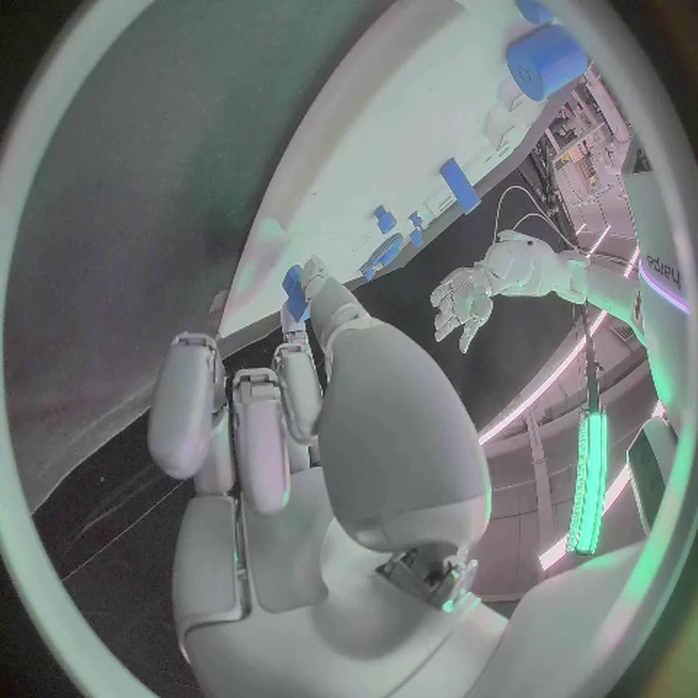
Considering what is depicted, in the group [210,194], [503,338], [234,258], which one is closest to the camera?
[210,194]

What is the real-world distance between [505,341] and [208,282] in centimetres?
134.4

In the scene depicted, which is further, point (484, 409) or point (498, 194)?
point (484, 409)

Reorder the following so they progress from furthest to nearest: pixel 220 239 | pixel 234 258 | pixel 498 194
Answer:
pixel 498 194 > pixel 234 258 > pixel 220 239

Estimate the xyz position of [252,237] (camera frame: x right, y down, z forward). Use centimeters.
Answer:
(-4.8, -4.8, 9.3)

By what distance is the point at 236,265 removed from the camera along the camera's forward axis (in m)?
0.109

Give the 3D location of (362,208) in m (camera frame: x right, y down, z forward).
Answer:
(0.014, -0.075, 0.119)

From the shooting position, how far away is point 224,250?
0.296 ft

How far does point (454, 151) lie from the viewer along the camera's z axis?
0.358ft

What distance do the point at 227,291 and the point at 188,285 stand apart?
0.037 metres

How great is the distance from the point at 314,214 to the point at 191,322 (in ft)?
0.341

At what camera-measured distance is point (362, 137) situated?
0.199 ft

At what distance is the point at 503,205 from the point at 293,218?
0.907m

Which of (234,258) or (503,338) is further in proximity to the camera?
(503,338)

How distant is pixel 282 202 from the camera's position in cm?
7.8

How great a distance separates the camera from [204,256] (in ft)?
0.267

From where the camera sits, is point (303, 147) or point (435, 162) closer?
point (303, 147)

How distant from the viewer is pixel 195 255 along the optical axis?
7.6cm

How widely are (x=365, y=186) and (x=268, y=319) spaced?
7.23 inches

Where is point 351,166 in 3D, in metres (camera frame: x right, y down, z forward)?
(0.004, -0.065, 0.074)

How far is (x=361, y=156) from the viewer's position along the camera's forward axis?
0.231 feet

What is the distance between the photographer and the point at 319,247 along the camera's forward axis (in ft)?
0.517

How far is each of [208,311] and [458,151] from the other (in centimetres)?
22.1
